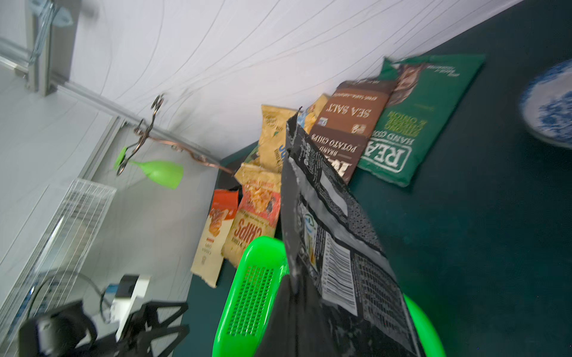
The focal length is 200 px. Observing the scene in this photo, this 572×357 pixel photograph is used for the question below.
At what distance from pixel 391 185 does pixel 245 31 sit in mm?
453

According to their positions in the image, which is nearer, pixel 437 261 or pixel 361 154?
pixel 437 261

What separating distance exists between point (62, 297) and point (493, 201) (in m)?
0.87

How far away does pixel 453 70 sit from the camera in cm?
39.1

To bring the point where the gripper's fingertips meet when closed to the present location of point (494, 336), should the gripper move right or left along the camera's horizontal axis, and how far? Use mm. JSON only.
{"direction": "right", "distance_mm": 245}

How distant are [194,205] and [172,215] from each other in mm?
92

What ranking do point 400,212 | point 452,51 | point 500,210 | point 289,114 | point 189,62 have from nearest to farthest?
point 500,210
point 400,212
point 452,51
point 189,62
point 289,114

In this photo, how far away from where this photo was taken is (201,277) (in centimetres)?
69.7

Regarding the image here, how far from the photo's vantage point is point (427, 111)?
0.39 metres

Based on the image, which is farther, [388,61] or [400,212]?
[388,61]

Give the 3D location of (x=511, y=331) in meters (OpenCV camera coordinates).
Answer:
(0.259, 0.175, 0.237)

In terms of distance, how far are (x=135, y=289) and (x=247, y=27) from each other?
1.816ft

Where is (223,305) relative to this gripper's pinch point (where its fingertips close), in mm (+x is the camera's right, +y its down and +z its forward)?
(-199, 300, 478)

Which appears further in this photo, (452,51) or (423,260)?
(452,51)

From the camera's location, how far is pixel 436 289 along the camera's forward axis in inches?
11.54

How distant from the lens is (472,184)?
313 mm

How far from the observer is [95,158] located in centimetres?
64.0

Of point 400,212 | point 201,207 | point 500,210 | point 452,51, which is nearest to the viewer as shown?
point 500,210

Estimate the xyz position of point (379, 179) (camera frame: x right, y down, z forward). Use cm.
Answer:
(18.2, 1.0, 42.1)

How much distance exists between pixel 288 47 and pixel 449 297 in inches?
21.43

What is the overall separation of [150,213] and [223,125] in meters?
0.40

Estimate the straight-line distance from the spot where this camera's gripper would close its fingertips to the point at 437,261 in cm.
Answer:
31.3

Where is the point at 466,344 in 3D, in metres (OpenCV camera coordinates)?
(0.222, 0.204, 0.255)

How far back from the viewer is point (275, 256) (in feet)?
1.52

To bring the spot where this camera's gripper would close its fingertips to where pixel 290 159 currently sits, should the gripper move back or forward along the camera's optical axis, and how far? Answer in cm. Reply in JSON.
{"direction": "forward", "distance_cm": 2.7}

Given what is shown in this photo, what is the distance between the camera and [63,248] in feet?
1.57

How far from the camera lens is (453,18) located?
406 millimetres
